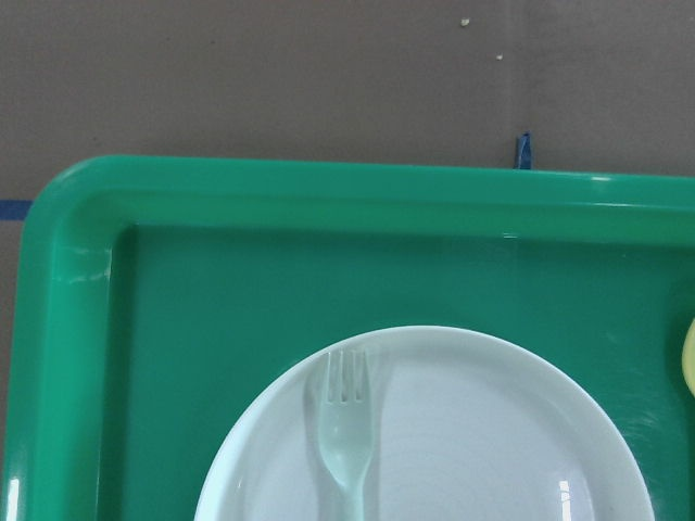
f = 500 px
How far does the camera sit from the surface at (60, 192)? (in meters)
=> 0.201 m
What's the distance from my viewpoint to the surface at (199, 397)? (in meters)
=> 0.227 m
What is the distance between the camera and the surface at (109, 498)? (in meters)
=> 0.220 m
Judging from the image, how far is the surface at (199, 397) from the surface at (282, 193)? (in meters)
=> 0.100 m
